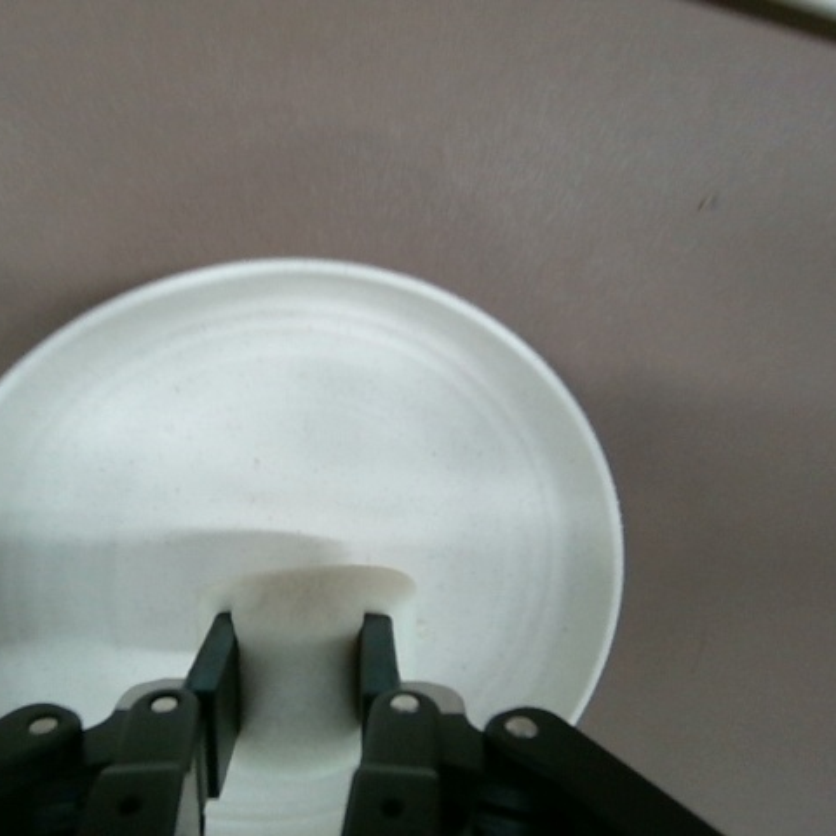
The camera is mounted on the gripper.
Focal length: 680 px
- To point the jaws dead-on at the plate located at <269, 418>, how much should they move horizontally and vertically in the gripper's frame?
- It's 1.0 centimeters to the left and 6.2 centimeters up.
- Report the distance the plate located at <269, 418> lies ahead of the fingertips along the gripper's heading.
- 2.7 centimeters more.
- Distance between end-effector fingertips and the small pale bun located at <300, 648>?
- Estimated at 1.7 centimeters.
